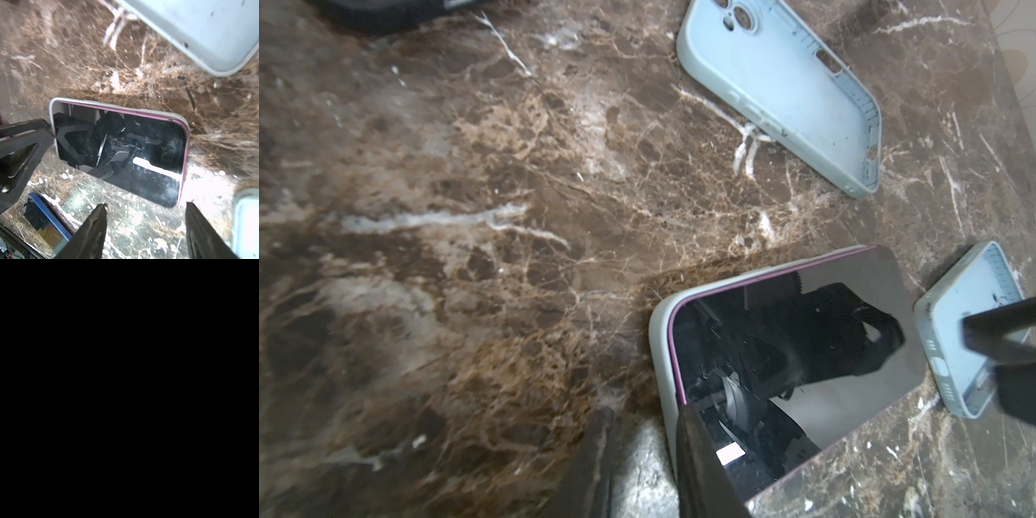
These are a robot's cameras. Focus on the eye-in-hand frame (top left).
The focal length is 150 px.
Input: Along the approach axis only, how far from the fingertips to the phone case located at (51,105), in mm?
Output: Roughly 92 millimetres.
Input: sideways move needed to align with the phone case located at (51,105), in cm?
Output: Left: 10.2 centimetres.
